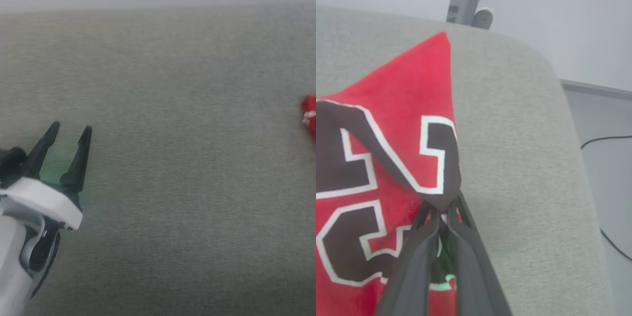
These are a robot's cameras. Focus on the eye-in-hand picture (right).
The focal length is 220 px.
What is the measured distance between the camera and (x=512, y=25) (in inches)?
22.23

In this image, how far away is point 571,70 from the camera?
29.10 inches

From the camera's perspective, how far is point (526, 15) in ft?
1.793

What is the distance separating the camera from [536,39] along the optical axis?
2.017 ft

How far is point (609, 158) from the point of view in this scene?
786 mm

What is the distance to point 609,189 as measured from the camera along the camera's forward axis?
0.751m
